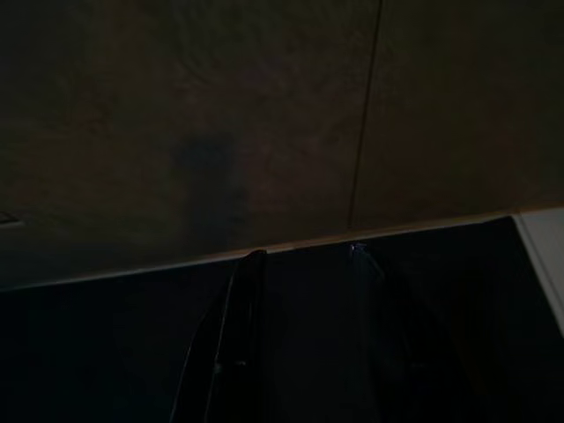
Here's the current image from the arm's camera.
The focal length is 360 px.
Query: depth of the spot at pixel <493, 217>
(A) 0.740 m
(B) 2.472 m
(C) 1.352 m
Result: (A)
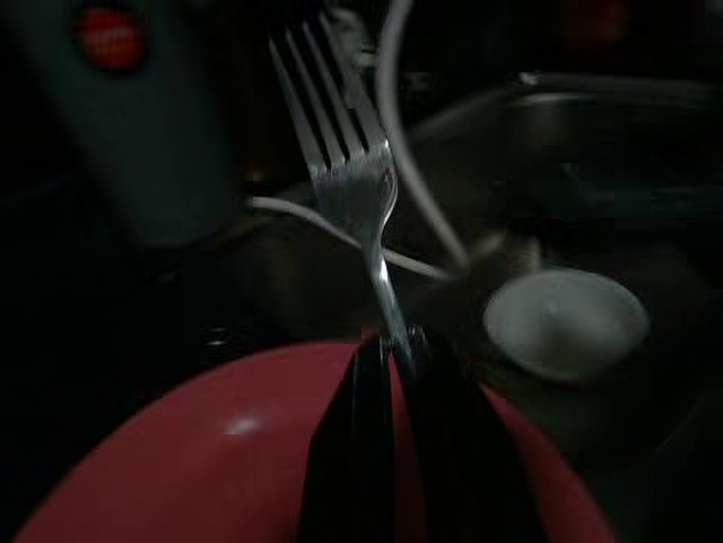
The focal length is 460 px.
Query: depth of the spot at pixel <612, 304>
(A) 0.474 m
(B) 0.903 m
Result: (A)
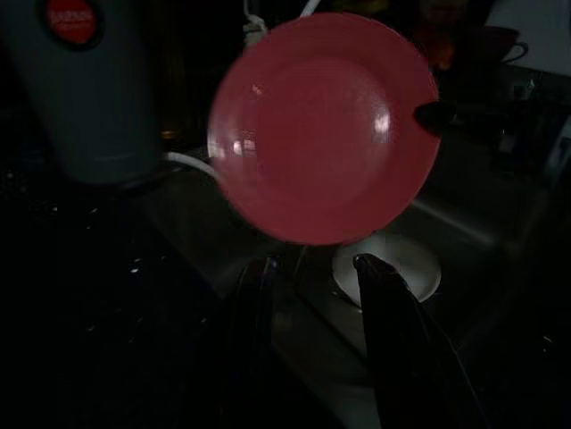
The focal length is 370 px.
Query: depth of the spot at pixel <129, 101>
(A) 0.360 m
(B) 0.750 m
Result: (A)
